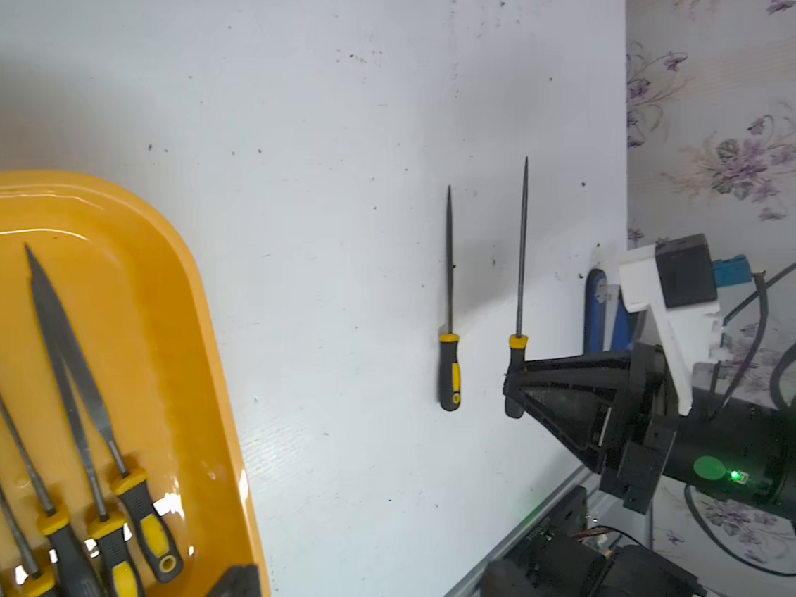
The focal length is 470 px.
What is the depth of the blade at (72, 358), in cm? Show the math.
True size ≈ 10.8 cm
Edges: (28, 263), (126, 474)
Size in pixels = √((126 − 28)² + (474 − 263)²) = 233 px
Distance = focal length × true size ÷ size in pixels = 470 × 10.8 ÷ 233 = 21.8 cm
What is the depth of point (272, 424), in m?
0.31
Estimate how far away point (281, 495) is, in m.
0.32
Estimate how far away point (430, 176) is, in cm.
38.0
